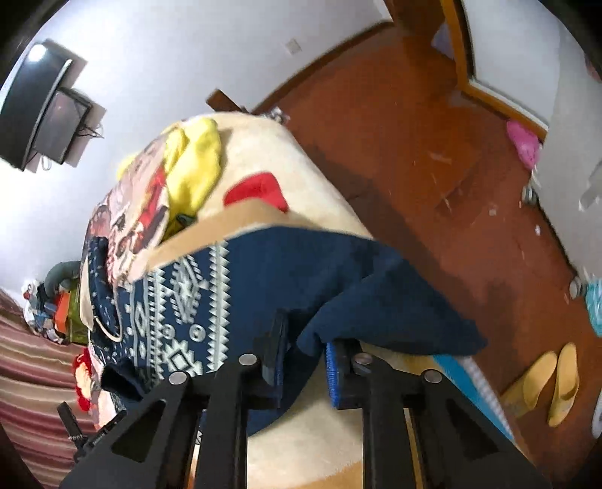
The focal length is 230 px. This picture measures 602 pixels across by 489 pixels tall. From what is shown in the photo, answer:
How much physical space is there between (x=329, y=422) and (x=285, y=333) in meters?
0.060

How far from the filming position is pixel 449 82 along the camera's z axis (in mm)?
703

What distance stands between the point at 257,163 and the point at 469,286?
25.19 inches

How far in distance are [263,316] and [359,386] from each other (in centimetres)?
8.1

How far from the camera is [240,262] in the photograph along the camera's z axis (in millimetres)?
155

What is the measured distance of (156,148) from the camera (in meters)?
0.420

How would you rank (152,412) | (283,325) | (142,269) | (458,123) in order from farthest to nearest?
(458,123)
(142,269)
(283,325)
(152,412)

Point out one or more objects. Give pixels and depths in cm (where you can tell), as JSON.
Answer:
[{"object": "plain navy sleeve", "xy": [395, 300]}, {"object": "cream blanket", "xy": [319, 177], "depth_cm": 30.0}, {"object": "wooden floor", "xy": [433, 151], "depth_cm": 69.5}, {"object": "yellow garment", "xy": [196, 165], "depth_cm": 30.9}]

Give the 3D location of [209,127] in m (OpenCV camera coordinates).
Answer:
(-0.167, -0.224, 0.341)

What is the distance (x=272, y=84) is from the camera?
122.0cm

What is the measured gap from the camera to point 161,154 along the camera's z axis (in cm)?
36.5

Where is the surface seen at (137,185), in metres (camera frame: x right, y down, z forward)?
(-0.372, -0.153, 0.402)

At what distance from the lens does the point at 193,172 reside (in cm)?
30.8

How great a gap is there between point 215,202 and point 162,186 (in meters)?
0.103

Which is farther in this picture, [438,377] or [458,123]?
[458,123]

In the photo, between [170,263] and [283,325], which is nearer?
[283,325]

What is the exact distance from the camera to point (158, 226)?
0.889ft

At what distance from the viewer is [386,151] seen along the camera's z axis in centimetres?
80.1
